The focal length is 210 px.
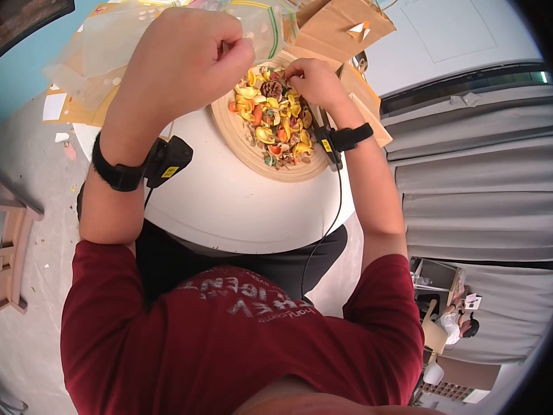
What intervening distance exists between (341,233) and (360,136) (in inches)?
15.37

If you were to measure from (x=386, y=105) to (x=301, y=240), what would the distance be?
2.209 m

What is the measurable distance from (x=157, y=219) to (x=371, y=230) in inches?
14.14

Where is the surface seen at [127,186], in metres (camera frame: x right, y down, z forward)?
(-0.142, -0.020, 0.166)

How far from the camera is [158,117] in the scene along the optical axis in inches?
4.89

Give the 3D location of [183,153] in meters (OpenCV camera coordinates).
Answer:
(-0.094, -0.055, 0.197)

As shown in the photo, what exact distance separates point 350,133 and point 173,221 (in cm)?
31.3

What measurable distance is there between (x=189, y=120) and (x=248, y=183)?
15.4 cm

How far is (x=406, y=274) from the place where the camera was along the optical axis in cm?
27.6

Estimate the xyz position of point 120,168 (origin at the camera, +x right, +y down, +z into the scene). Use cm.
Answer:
(-13.4, -3.4, 14.6)

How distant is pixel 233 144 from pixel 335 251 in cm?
46.1

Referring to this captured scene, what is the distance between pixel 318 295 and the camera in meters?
1.351

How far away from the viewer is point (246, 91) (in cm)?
33.7

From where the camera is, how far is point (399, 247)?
314 mm

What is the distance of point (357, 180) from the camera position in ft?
1.139

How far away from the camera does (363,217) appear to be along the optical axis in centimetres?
36.0

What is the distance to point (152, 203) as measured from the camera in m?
0.288

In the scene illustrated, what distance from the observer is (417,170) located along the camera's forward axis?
1.807m
